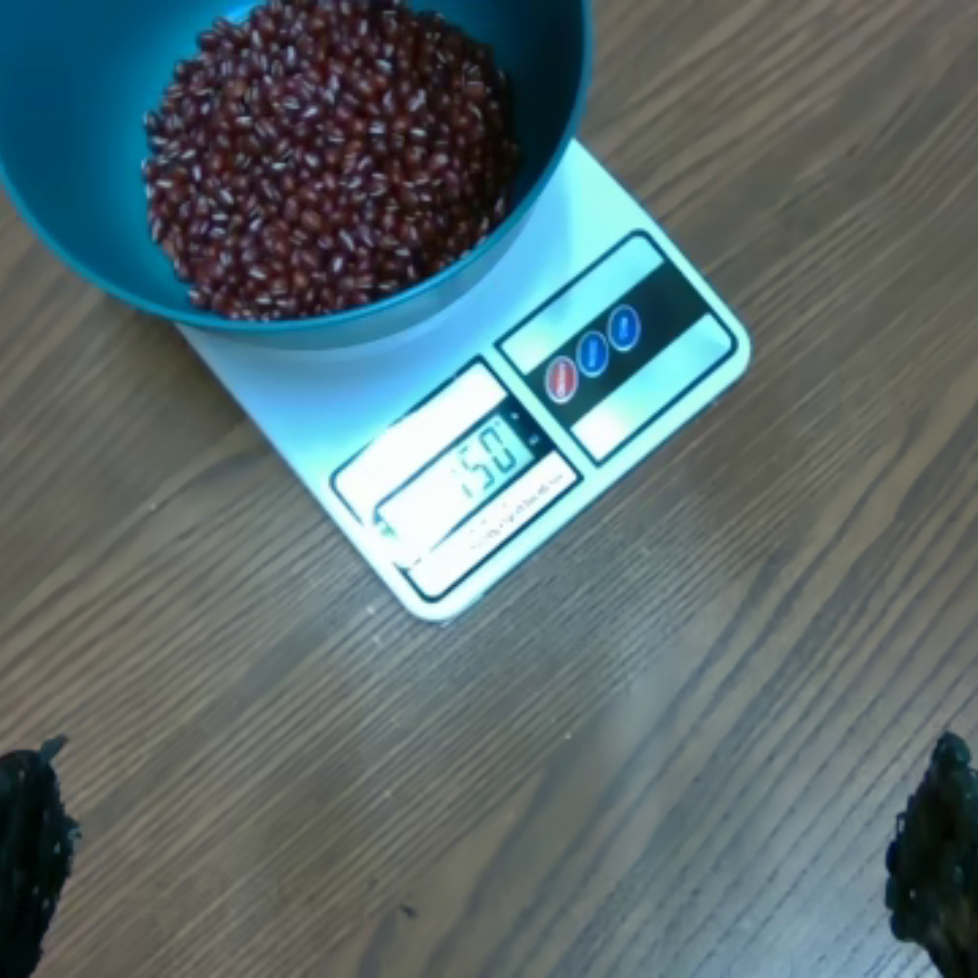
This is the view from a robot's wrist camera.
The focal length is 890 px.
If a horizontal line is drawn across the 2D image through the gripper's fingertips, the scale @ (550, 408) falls above it.
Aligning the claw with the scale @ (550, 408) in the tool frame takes 18 mm to the right and 35 mm down.
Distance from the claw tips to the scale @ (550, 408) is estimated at 217 mm.
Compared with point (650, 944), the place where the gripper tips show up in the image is higher.
